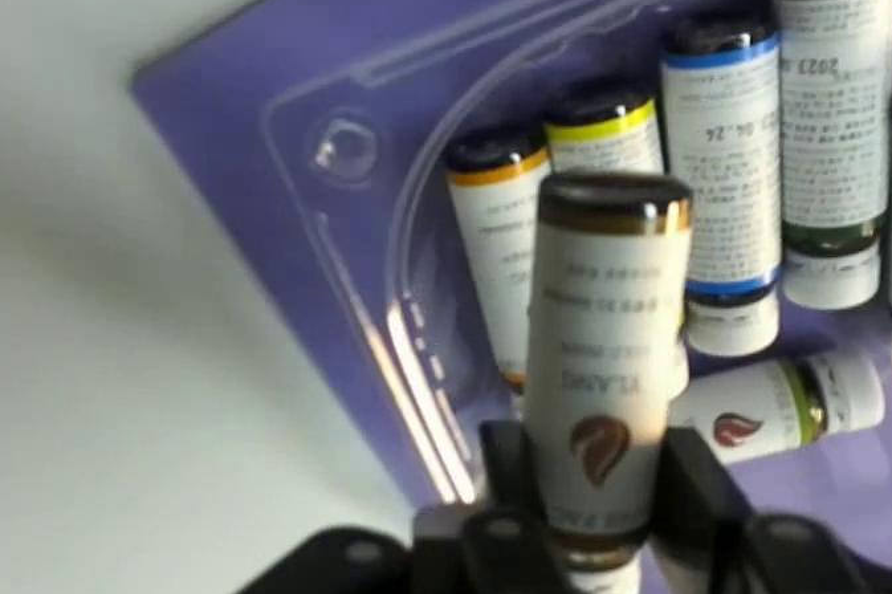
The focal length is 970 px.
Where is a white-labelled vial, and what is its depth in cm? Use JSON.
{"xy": [723, 47], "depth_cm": 20.0}
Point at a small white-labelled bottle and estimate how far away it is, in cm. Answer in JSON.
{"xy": [764, 407], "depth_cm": 25.1}
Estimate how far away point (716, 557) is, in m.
0.14
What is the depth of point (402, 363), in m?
0.27
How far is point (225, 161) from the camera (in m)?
0.24
